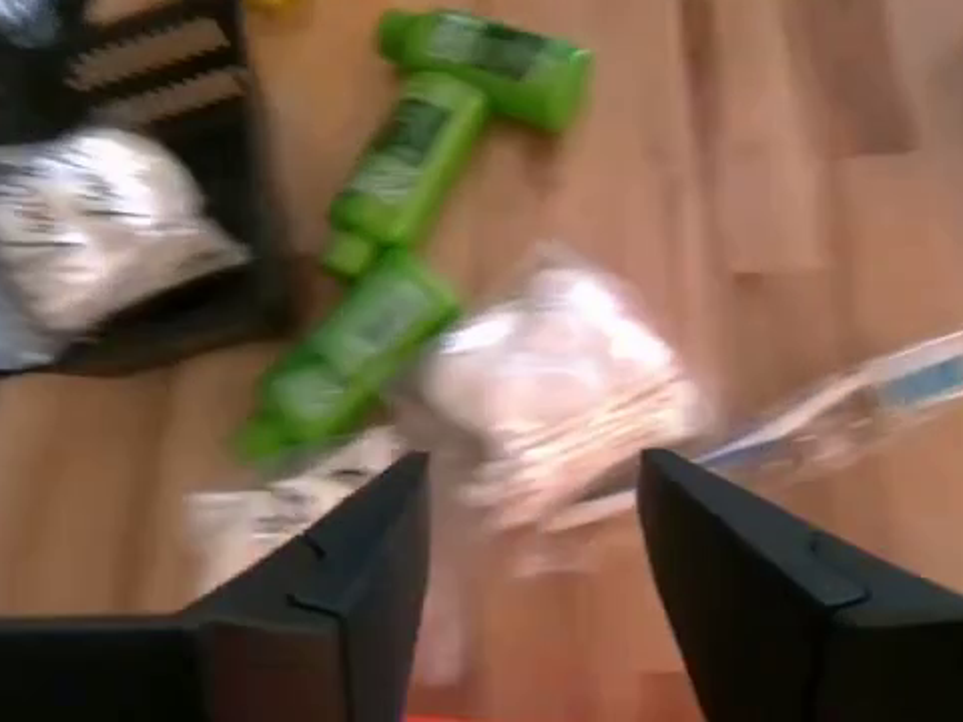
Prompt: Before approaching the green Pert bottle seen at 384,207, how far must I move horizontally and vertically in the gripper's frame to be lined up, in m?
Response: 0.050 meters to the left, then 0.022 meters up

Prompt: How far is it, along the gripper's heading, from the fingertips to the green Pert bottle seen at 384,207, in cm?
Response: Around 16.4 centimeters

